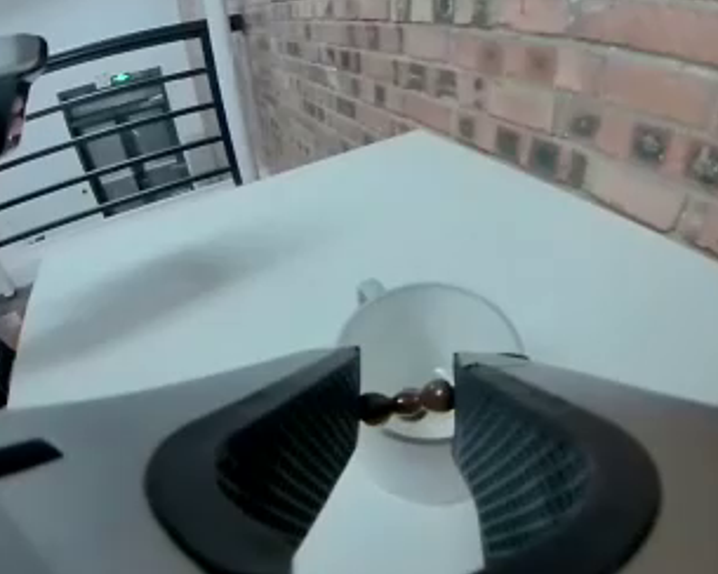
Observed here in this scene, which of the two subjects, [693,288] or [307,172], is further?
[307,172]

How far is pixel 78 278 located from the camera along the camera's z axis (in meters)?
0.37

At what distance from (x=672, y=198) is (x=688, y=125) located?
3.16 inches

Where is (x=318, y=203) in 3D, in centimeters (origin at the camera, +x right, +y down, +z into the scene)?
(-5.0, -10.0, 42.7)

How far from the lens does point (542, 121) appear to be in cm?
36.6

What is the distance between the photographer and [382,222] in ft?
1.27

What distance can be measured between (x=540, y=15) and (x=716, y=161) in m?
0.25

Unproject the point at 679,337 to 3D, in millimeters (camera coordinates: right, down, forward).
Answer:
(246, 58, 225)

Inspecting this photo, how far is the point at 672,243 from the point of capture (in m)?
0.29

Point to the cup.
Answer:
(417, 330)

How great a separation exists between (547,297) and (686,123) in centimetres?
21.8

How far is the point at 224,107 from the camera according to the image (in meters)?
1.43

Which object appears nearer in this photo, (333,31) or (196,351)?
(196,351)

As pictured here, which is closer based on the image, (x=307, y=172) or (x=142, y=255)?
(x=142, y=255)

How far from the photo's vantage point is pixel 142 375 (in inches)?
10.83

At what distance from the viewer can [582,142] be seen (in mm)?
334

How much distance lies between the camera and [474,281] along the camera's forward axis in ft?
1.01

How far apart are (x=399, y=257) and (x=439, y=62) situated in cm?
34.9

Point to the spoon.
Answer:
(401, 403)
